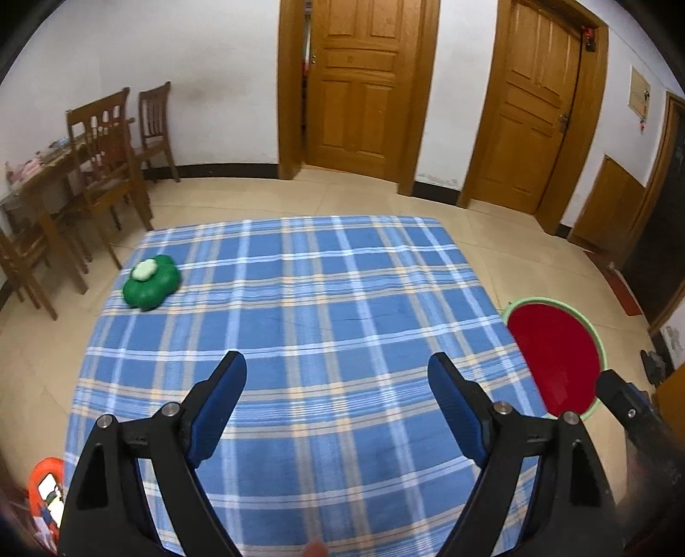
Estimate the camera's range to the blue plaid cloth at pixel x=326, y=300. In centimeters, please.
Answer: 31.8 cm
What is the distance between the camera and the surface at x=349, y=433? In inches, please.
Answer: 8.2 in
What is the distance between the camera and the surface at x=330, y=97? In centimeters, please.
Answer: 163.3 cm
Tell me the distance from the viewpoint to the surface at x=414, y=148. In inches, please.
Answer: 60.6 in
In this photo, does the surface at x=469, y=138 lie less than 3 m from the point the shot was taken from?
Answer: yes
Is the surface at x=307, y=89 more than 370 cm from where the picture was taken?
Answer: no
